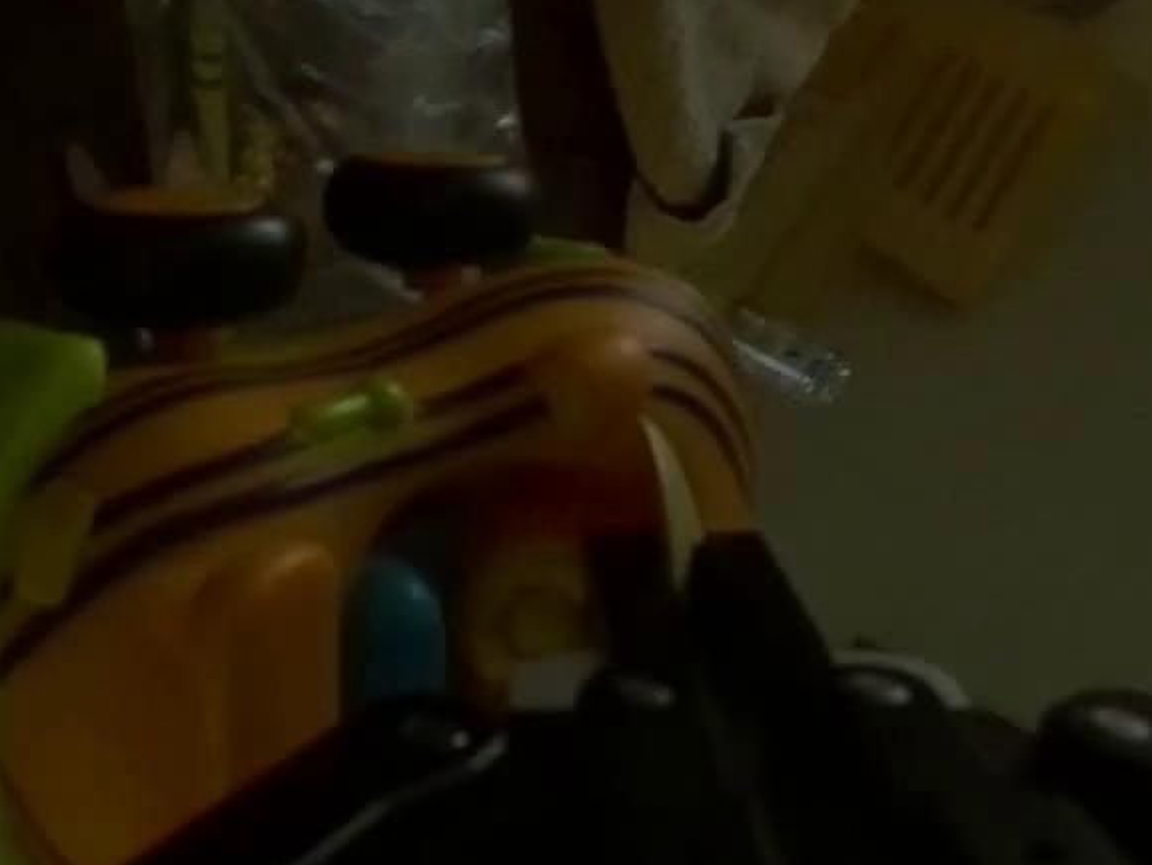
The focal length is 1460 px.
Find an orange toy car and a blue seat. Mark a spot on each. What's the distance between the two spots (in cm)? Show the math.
Orange toy car: pixel (252, 546), depth ≈ 14.5 cm
Blue seat: pixel (396, 630), depth ≈ 15.0 cm
Gap across the image ≈ 1.7 cm
Depth gap = 15.0 − 14.5 = 0.5 cm
Total distance = √(gap across the image² + depth gap²) = √(1.7² + 0.5²) = 1.8 cm
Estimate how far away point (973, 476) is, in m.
1.713
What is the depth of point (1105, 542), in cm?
162.5
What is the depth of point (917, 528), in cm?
174.3
